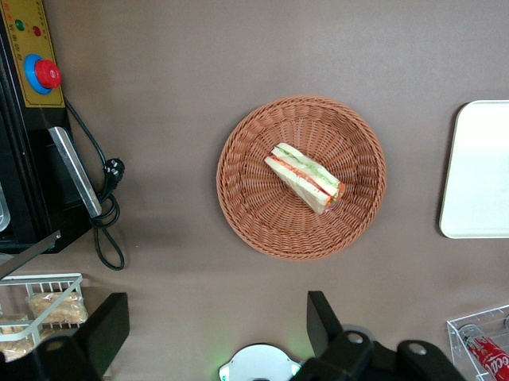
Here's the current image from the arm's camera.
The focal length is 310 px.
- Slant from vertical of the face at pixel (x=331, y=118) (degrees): 31
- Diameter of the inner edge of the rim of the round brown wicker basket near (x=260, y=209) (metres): 0.274
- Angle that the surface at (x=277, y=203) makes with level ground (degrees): 2
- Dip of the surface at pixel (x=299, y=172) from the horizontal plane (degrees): 49
